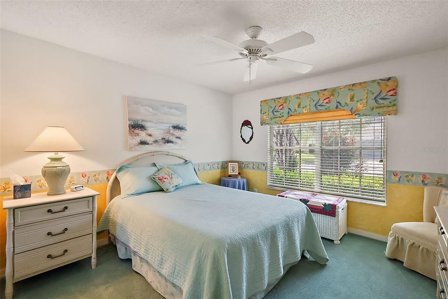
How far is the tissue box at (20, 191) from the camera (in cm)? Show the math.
Opposite edges: (12, 191), (31, 191)
Real size ≈ 17.8 cm
Size in pixels = 31 - 12 = 19 px
Focal length ≈ 220 px
Depth = focal length × real size / size in pixels = 220 × 17.8 / 19 = 206.1 cm
